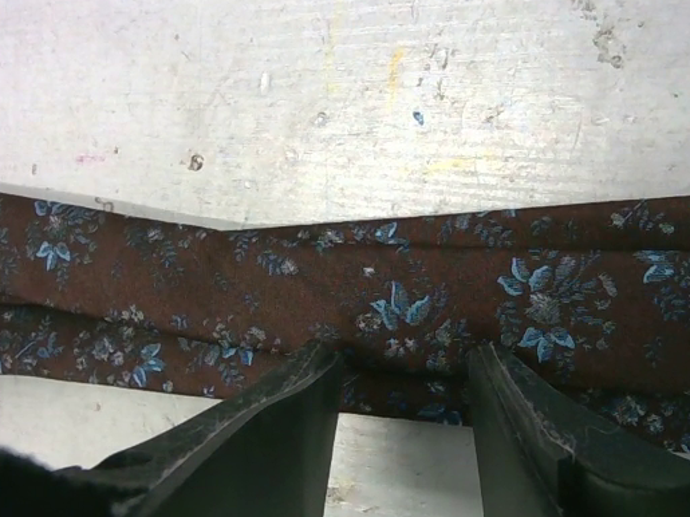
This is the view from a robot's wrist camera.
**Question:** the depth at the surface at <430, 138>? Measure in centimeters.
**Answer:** Roughly 15.7 cm.

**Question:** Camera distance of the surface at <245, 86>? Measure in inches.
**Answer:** It's roughly 7.0 in from the lens.

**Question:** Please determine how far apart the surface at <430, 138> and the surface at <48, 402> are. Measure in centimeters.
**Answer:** 15.9 cm

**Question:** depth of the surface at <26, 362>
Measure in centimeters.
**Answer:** Somewhere near 20.3 cm.

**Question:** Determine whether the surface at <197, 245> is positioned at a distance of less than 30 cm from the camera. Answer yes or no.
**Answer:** Yes

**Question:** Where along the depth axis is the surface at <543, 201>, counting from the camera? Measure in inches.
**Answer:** It's about 5.7 in away.

